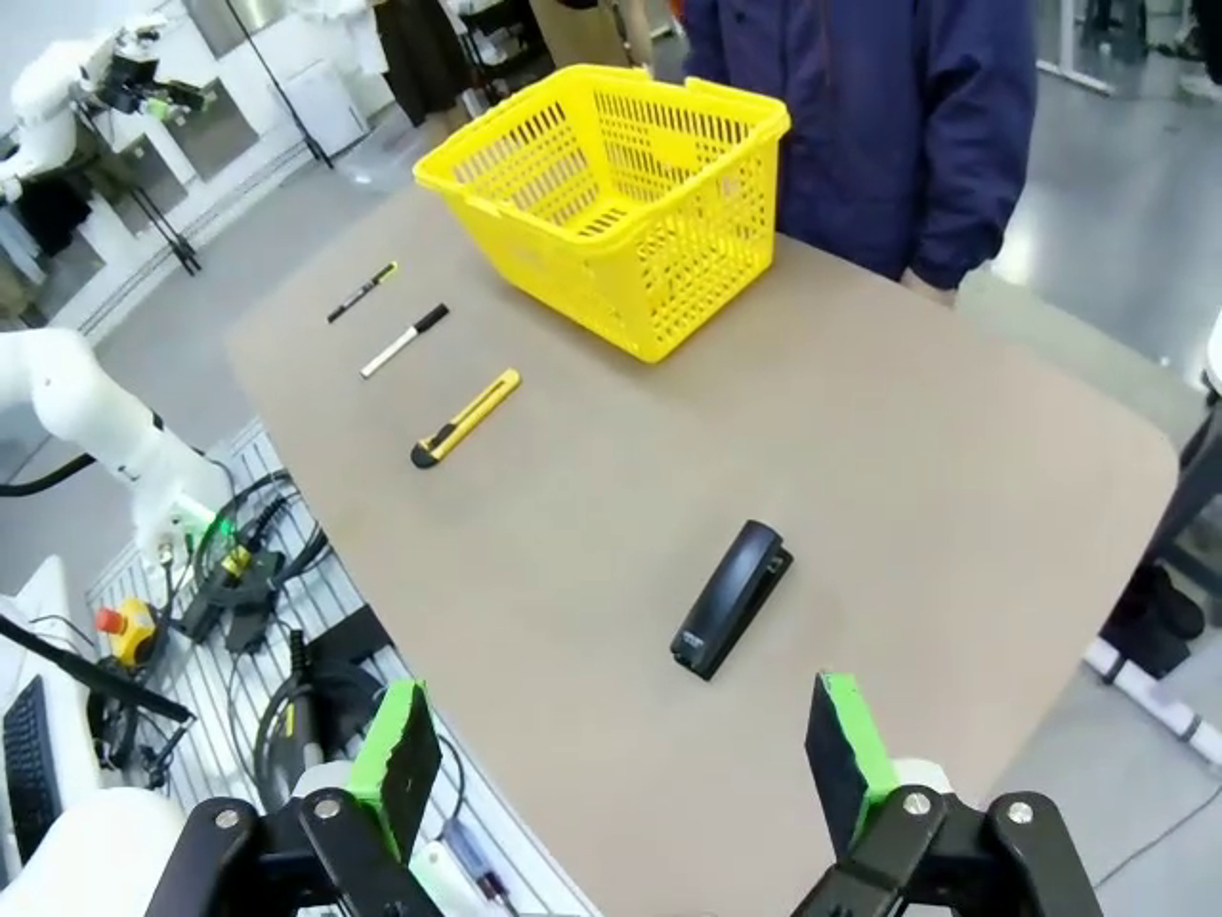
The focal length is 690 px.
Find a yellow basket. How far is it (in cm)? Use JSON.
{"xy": [575, 190], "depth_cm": 84.3}
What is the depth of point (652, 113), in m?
0.70
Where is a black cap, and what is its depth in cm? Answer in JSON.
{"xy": [436, 316], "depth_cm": 84.4}
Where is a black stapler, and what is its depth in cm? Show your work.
Position in the image: (730, 598)
Edge pixels: (685, 668), (776, 531)
Size in pixels = √((776 - 685)² + (668 - 531)²) = 164 px
Physical size ≈ 11.8 cm
Depth = focal length · physical size / size in pixels = 690 · 11.8 / 164 = 49.6 cm
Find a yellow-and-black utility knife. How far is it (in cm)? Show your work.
Position in the image: (468, 415)
Edge pixels: (415, 463), (521, 377)
Size in pixels = √((521 - 415)² + (463 - 377)²) = 136 px
Physical size ≈ 14.3 cm
Depth = focal length · physical size / size in pixels = 690 · 14.3 / 136 = 72.6 cm
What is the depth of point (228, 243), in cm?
366.8
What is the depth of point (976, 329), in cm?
59.6
